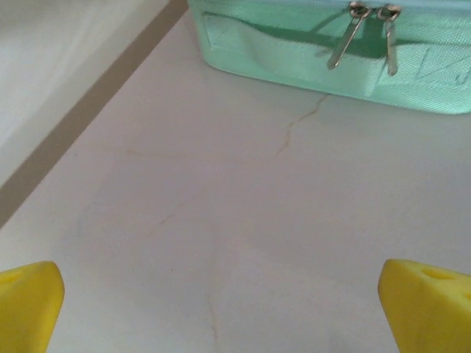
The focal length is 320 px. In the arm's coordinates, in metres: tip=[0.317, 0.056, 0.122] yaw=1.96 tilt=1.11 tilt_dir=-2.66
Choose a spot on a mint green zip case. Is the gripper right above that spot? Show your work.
Mint green zip case: pixel (318, 56)
Going straight down, the gripper lands at: (254, 330)
Error right in the image ≈ 0.061 m
Error up in the image ≈ 0.156 m
Image right, in the arm's axes = (cos(yaw), sin(yaw)) = (cos(1.96), sin(1.96)) = (-0.379, 0.925)
Image up, in the arm's axes = (-sin(yaw), cos(yaw)) = (-0.925, -0.379)
Move = error right * image right + error up * image up = 0.061 * (-0.379, 0.925) + 0.156 * (-0.925, -0.379) = (-0.167, -0.003) m
Goal = tip + move = (0.317, 0.056) + (-0.167, -0.003) = (0.150, 0.053) m
Distance to move = sqrt((-0.167)^2 + (-0.003)^2) = 0.167 m
Lined up (within 0.02 m)? 0.167 >= 0.02, so no
